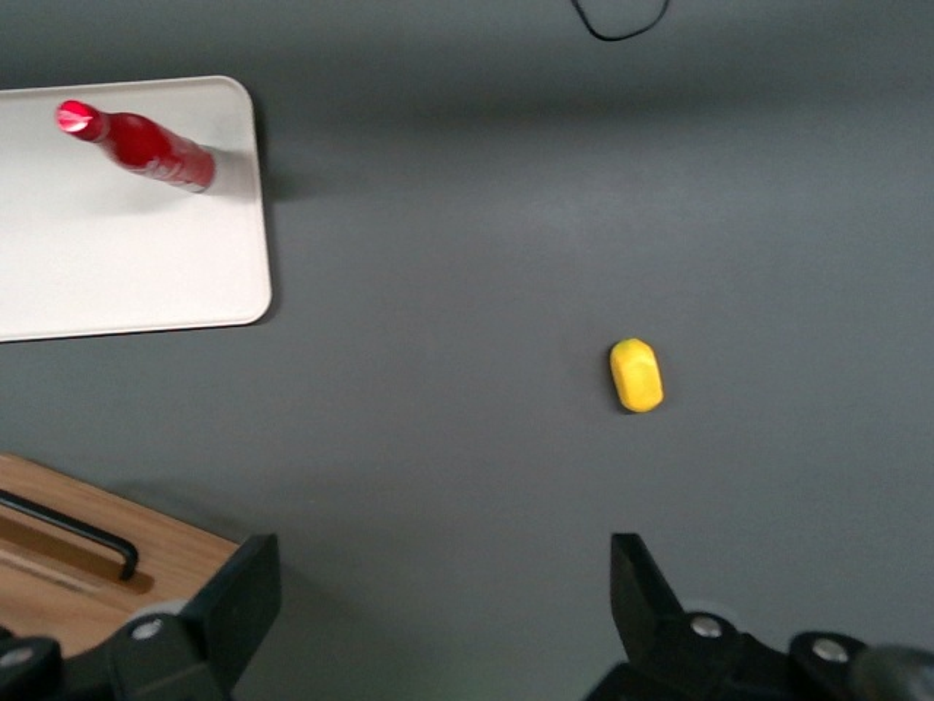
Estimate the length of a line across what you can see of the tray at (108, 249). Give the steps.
Real size ≈ 26.6 cm
Edge pixels: (119, 84), (136, 330)
Apparent size = √((136 - 119)² + (330 - 84)²) = 247 px
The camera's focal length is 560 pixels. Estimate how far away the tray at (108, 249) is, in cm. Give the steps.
Distance from the camera = focal length · real size / apparent size = 560 · 26.6 / 247 = 60.3 cm
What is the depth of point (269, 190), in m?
0.613
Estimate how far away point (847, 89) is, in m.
0.607
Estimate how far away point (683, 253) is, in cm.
62.3
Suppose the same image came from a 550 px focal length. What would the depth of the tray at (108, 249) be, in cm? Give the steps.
Distance from the camera = focal length · real size / apparent size = 550 · 26.6 / 247 = 59.2 cm
